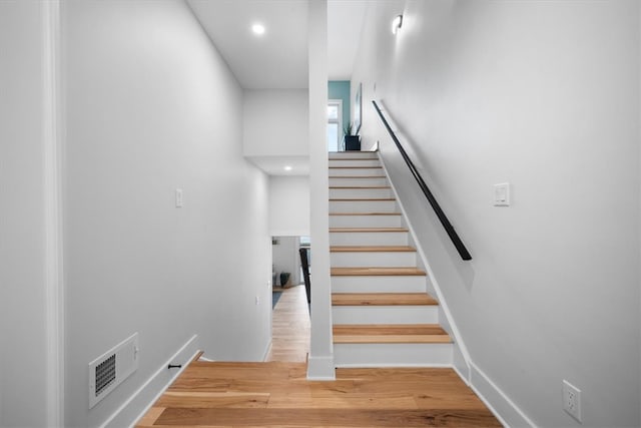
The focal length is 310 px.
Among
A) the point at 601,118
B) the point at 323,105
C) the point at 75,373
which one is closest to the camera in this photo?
the point at 601,118

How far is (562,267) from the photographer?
110 cm

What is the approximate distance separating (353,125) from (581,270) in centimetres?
632

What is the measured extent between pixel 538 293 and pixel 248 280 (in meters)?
3.34

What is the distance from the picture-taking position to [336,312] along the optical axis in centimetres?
221

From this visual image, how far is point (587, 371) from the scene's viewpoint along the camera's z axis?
1034mm

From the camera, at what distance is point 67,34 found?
3.59 feet

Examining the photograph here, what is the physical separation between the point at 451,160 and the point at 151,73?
1.81m

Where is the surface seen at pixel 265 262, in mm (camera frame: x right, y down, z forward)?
(-911, 803, 5141)

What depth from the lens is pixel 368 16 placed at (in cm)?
507

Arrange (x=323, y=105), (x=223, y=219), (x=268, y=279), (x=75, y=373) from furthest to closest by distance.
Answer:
(x=268, y=279) → (x=223, y=219) → (x=323, y=105) → (x=75, y=373)

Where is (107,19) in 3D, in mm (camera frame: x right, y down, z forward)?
(-906, -827, 1311)

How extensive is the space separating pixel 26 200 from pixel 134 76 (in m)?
0.80

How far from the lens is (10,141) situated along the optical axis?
101 cm

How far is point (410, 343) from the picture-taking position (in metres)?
1.94

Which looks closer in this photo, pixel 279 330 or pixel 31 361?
pixel 31 361

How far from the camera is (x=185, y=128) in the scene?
210 centimetres

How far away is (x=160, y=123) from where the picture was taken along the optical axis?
176 cm

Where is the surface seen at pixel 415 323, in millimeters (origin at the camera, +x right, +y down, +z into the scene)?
(670, 772, 2178)

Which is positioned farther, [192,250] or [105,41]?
[192,250]

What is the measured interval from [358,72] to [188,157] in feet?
16.9

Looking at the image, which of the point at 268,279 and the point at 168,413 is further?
the point at 268,279

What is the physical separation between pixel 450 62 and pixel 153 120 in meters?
1.81
